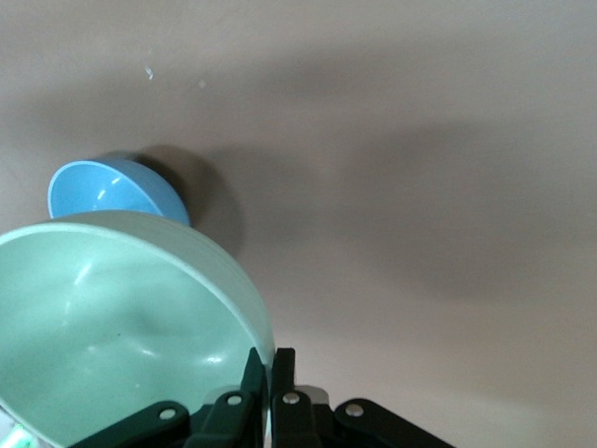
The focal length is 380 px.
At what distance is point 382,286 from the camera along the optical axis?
0.320 metres

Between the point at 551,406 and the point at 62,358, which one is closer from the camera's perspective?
the point at 62,358

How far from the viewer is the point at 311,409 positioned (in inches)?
4.39

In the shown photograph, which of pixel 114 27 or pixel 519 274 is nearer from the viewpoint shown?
pixel 519 274

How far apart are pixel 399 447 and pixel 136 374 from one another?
0.146 meters

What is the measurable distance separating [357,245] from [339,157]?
7.4 cm

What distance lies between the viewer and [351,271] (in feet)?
1.063

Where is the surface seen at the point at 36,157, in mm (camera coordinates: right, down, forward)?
(-272, -69, 393)

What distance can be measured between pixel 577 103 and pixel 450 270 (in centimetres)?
13.6

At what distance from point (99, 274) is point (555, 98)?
0.867 feet

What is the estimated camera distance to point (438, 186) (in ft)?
0.871

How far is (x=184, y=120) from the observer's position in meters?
0.313

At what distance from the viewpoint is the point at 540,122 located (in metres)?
0.227

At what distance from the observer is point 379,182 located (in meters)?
0.279

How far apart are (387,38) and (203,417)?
0.745 ft

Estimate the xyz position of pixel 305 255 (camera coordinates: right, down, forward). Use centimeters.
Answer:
(0.6, 2.7, 33.3)

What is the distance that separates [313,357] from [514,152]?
26.3 cm

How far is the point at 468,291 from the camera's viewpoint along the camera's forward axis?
29.5cm

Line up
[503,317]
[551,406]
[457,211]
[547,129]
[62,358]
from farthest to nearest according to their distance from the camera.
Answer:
[551,406], [503,317], [457,211], [547,129], [62,358]

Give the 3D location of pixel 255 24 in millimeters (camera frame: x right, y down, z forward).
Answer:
(-29, -135, 259)

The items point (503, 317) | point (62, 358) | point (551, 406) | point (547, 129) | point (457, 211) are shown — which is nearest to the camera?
point (62, 358)

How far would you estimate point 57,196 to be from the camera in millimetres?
346
